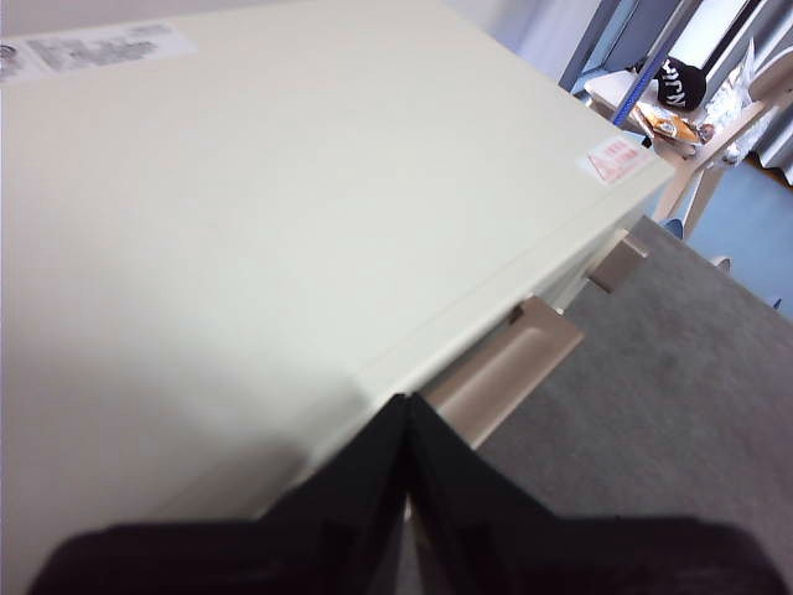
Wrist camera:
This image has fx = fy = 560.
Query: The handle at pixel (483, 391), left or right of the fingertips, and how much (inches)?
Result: right: 1.0
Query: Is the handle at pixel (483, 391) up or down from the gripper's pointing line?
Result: down
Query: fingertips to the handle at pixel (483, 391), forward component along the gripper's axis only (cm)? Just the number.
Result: 6.1
